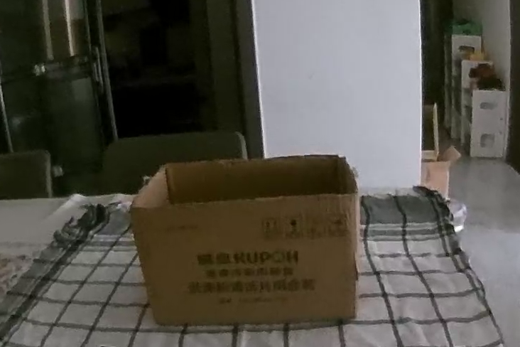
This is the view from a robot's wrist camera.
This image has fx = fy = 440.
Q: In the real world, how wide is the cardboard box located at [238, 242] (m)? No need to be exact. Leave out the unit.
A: 0.23
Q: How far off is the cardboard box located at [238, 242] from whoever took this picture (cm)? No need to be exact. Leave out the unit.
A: 43
